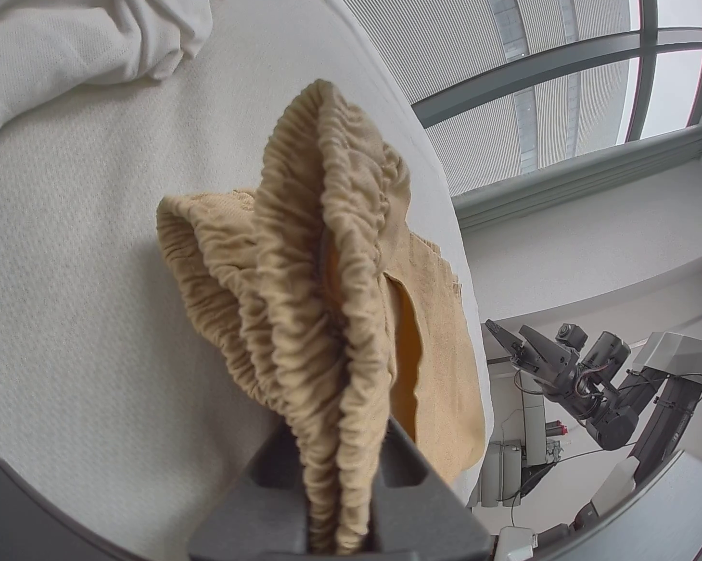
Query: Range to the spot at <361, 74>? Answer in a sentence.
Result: In camera coordinates, the spot at <361, 74> has a depth of 0.32 metres.
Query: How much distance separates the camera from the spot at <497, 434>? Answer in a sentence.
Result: In this image, the depth of the spot at <497, 434> is roughly 2.02 metres.
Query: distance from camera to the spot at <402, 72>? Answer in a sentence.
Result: From the lens, the spot at <402, 72> is about 0.99 metres away.
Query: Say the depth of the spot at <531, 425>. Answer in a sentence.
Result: From where the picture was taken, the spot at <531, 425> is about 1.72 metres away.
